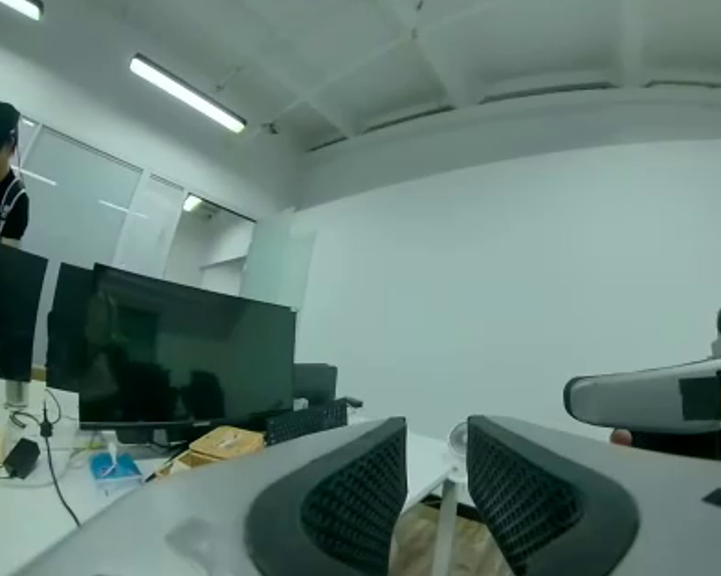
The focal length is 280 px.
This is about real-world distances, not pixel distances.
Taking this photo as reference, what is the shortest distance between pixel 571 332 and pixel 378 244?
164.6cm

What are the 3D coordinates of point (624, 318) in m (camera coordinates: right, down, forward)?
(1.367, 0.173, 1.034)

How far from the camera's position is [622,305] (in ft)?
3.455

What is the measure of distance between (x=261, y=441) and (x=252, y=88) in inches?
140.03

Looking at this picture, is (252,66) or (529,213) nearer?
(529,213)

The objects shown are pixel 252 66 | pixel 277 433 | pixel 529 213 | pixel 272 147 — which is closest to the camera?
pixel 277 433

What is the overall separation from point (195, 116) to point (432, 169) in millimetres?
2682

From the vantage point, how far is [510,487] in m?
0.072

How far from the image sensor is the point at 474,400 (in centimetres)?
150.0

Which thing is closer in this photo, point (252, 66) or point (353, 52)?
point (353, 52)

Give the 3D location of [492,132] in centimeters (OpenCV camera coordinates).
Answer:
(106.0, -133.7, 196.8)

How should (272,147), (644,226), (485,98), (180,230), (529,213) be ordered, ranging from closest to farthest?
1. (644,226)
2. (529,213)
3. (485,98)
4. (180,230)
5. (272,147)

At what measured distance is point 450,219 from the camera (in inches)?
76.80

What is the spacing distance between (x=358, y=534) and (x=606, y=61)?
10.148 feet

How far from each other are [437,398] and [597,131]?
224.7cm

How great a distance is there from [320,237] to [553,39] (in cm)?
287.2

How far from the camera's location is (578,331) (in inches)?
46.85

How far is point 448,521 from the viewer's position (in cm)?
84.2

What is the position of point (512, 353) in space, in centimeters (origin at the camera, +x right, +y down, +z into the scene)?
(86.6, 39.0, 141.6)

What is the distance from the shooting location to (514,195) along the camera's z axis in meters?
1.650

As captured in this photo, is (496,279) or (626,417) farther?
(496,279)

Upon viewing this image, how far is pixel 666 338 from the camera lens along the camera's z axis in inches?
33.72

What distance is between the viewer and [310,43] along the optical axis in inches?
86.60
